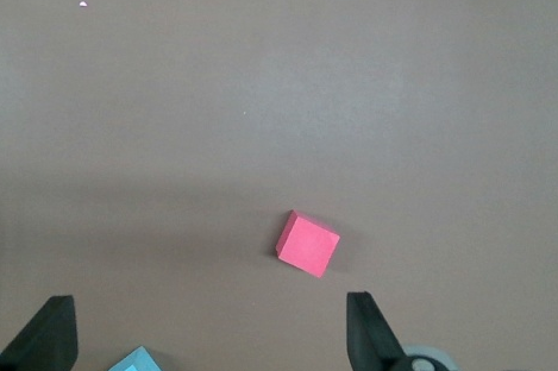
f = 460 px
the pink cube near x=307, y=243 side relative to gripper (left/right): right
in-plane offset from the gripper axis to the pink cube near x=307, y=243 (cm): right by 9.5 / down by 12.8
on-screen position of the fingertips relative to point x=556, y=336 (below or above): above
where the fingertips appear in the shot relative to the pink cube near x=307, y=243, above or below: below
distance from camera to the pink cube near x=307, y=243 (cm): 57.8
